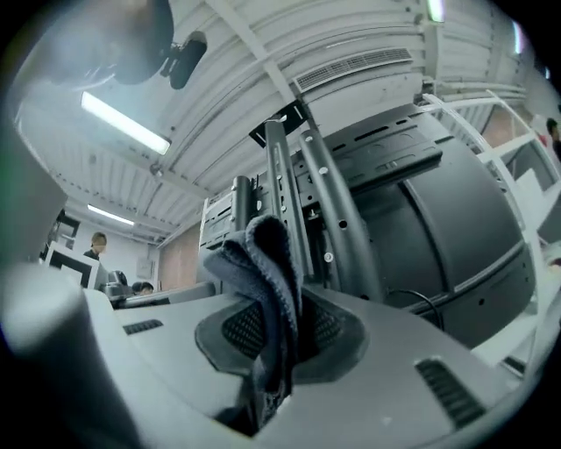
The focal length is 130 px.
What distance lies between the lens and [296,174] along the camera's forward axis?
291 millimetres

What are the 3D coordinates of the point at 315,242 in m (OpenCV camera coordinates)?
(0.064, 0.043, 0.262)

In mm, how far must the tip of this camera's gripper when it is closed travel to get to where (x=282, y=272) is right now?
39

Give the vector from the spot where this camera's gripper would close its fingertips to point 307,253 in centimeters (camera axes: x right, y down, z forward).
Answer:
(4.7, 0.1, 11.3)

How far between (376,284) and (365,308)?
0.10 metres

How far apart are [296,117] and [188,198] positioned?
9.462 ft

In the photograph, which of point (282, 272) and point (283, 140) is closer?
point (282, 272)

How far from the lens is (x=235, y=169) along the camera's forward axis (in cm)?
201.8

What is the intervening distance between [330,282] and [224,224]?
34.1cm

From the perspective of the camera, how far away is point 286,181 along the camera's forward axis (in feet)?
0.97

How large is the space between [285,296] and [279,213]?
0.22 m

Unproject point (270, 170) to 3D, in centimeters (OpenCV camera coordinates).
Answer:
(-3.6, -13.7, 34.2)

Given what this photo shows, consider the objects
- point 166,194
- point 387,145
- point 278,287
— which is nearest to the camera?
point 278,287

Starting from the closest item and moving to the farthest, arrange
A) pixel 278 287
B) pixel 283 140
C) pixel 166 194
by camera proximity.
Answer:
pixel 278 287, pixel 283 140, pixel 166 194

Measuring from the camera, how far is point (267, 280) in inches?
2.62

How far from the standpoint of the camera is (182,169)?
1.79m

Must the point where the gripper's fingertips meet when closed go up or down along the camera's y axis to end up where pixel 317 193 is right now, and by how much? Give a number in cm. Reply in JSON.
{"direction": "up", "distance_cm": 9.8}

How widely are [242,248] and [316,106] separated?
1.50 metres

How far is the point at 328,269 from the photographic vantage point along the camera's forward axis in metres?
0.23

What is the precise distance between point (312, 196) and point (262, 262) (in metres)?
0.20

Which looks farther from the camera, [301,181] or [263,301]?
[301,181]

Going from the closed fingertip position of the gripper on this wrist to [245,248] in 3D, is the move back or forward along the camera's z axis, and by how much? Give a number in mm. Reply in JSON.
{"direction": "back", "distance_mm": 36}

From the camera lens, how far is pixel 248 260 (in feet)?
0.25

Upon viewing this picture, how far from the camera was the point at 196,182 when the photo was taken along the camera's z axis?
2120 mm

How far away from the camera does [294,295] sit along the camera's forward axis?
7.5 centimetres

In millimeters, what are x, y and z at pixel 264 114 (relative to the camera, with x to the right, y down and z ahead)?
(-227, -1257, 1294)

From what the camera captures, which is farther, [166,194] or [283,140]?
[166,194]
